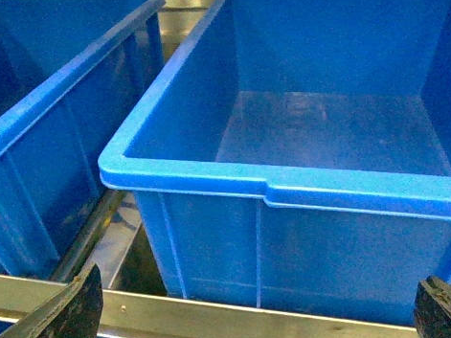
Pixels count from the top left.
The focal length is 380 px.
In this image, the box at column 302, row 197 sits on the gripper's right.
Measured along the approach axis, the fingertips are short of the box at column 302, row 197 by 12 centimeters.
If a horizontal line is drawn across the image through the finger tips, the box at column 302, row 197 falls above it.
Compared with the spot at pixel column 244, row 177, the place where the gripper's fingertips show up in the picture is lower.
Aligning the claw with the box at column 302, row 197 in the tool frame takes 4 centimeters to the right and 4 centimeters down.
